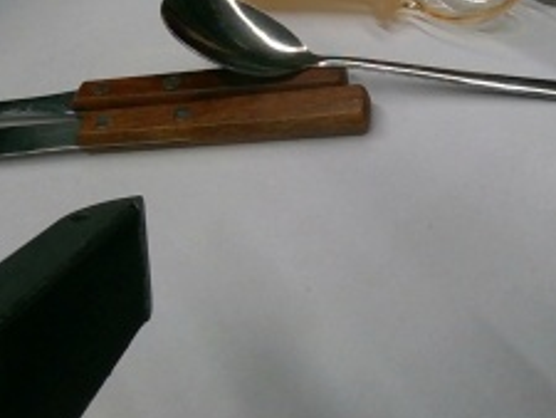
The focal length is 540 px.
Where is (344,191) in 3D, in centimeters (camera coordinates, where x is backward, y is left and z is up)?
(-16.0, -2.0, 0.5)

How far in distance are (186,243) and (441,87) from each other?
0.098 meters

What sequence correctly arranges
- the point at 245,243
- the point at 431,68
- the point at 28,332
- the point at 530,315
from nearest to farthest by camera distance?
the point at 28,332, the point at 530,315, the point at 245,243, the point at 431,68

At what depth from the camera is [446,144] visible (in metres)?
0.162

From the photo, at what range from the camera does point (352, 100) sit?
16.8cm

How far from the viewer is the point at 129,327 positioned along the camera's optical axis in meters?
0.089

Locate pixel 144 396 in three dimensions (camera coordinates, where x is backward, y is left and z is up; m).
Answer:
(-0.135, 0.031, -0.044)

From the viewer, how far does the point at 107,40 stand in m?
0.236

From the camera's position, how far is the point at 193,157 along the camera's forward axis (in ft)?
0.595

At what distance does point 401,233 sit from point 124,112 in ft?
0.336

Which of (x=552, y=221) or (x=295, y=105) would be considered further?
(x=295, y=105)

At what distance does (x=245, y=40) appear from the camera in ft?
0.580

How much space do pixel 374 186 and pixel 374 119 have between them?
0.093 ft

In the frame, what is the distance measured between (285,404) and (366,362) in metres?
0.021

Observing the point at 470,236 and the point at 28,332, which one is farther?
the point at 470,236

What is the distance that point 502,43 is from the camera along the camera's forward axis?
0.185 meters

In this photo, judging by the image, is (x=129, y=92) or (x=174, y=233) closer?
(x=174, y=233)

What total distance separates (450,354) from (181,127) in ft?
0.354

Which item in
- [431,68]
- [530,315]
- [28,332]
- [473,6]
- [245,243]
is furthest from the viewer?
[473,6]

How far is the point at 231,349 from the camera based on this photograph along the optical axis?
137mm

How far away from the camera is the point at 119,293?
86 millimetres

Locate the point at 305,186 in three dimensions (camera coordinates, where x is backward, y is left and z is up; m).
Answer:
(-0.164, -0.009, 0.007)

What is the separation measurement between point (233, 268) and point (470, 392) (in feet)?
0.226
